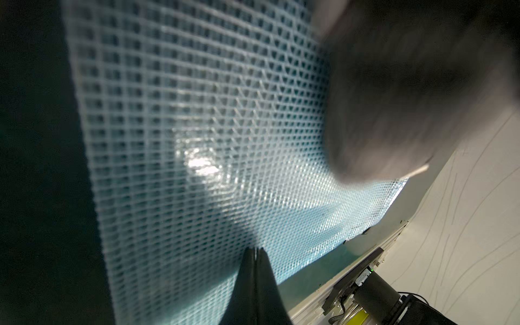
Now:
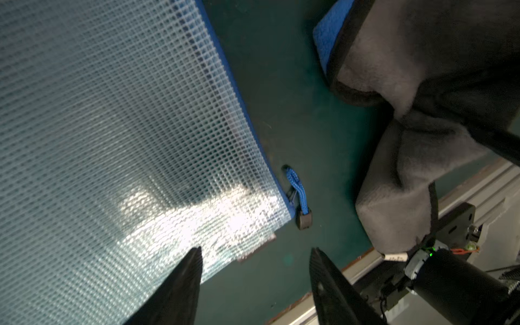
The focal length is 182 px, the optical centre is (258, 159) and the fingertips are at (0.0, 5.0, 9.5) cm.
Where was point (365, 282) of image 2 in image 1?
[339, 285]
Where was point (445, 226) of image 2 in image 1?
[373, 259]
